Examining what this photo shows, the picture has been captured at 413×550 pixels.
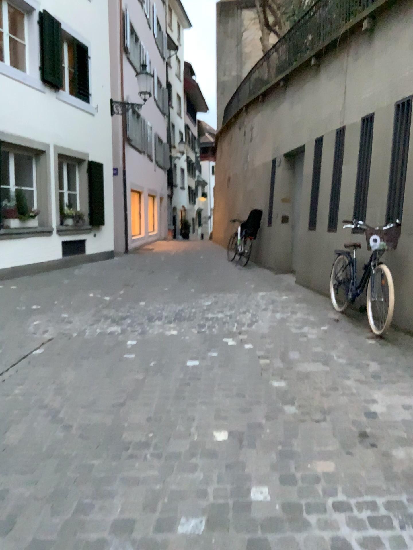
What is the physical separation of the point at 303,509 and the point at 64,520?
1035mm

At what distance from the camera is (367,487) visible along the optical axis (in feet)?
7.12

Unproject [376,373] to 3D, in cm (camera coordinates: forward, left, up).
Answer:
(370, -137, -84)

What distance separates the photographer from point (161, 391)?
3.46 m

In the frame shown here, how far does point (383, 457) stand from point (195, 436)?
1.04 metres

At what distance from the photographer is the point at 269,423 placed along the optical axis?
9.41ft

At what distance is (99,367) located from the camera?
159 inches

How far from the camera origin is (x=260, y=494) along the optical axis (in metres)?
2.14

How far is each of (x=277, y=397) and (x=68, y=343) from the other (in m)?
2.45

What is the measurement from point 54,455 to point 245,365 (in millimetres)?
1900

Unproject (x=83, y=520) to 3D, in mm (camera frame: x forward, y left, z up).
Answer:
(1981, 523, -1079)

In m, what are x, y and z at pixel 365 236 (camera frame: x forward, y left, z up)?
(4.89, -1.70, 0.35)

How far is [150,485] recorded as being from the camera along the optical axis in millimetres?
2230

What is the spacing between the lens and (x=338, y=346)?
178 inches

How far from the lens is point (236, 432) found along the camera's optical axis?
277cm

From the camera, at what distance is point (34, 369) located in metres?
4.05
